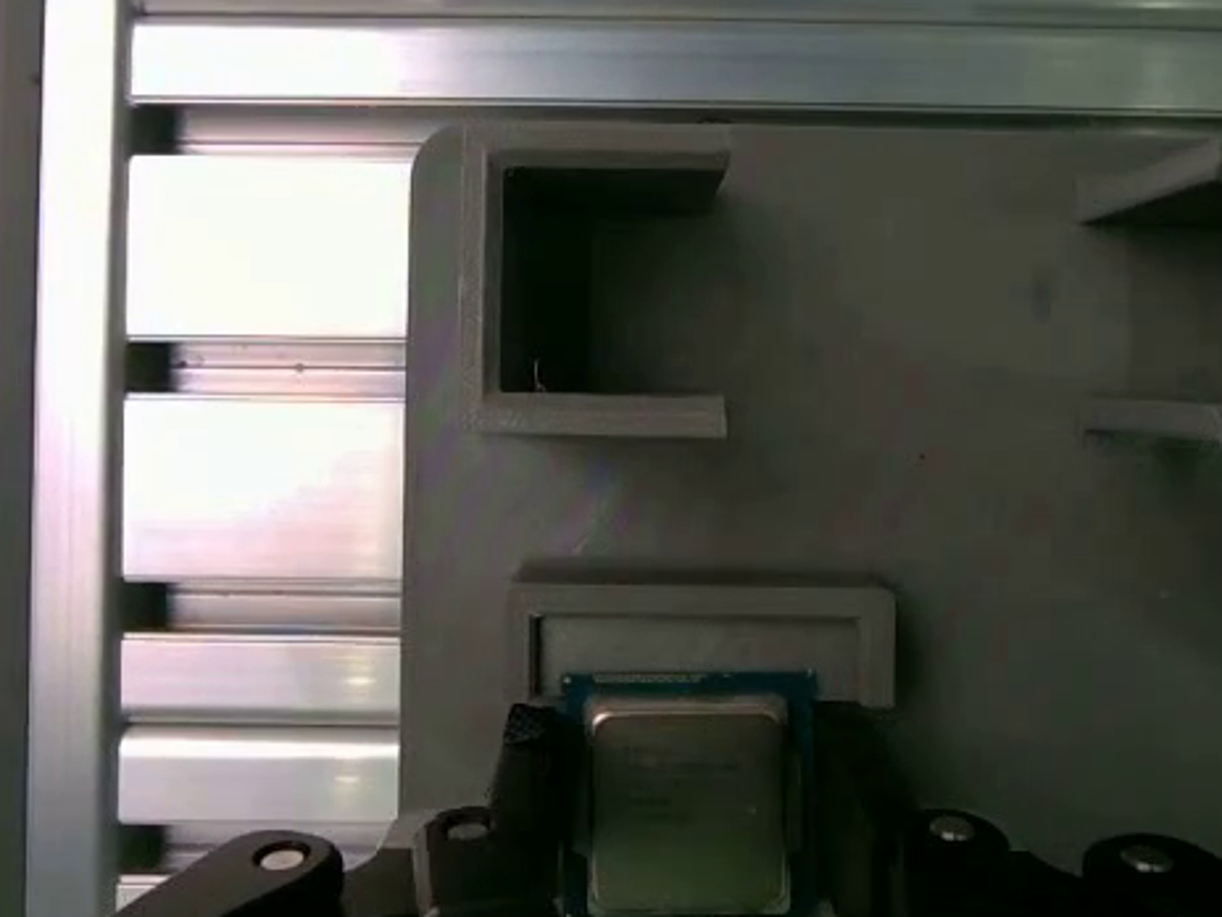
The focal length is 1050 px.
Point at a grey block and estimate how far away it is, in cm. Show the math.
Location: (580, 620)
Opposite edges: (508, 630), (893, 638)
Size in the image = √((893 - 508)² + (638 - 630)²) = 385 px
Real size ≈ 5.7 cm
Depth = focal length × real size / size in the image = 1050 × 5.7 / 385 = 15.5 cm
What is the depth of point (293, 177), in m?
0.174
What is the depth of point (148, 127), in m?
0.177
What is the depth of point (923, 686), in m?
0.166
